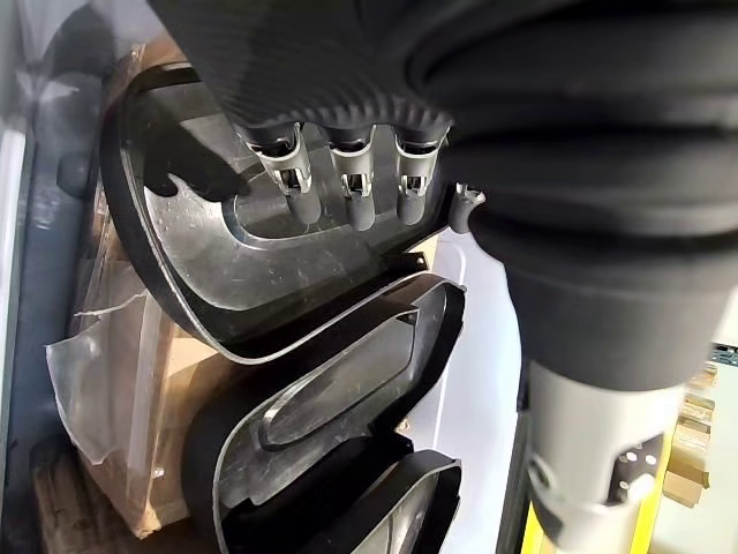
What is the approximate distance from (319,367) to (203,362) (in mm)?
76

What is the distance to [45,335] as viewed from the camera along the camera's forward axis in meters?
0.344

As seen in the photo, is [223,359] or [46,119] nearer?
[223,359]

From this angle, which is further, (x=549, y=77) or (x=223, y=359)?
(x=223, y=359)

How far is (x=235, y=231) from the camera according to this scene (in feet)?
0.776

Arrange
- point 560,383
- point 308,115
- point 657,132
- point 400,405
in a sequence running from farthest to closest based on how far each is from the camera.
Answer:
point 400,405 → point 308,115 → point 560,383 → point 657,132

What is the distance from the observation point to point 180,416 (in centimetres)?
23.3

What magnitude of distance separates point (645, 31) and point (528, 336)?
4.5 centimetres

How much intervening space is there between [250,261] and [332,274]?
0.070 meters

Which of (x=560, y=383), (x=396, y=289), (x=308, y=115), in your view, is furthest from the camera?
(x=396, y=289)

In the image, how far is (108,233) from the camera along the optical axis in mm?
280

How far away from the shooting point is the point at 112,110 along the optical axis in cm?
15.9

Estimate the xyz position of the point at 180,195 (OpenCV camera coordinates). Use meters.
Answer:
(-0.113, -0.058, 0.208)

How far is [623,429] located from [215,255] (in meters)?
0.225

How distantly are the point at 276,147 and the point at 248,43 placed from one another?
5.5 centimetres

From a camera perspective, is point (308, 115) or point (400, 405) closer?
point (308, 115)

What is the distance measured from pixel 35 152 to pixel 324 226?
0.287m

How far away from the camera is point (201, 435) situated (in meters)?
0.226

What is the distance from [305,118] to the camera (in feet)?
0.286

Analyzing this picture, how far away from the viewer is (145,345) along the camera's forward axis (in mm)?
234

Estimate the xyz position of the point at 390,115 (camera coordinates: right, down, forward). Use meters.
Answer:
(0.003, -0.041, 0.081)

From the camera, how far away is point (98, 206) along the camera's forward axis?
0.313 m

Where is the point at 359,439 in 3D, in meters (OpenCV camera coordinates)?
(-0.018, 0.139, 0.354)
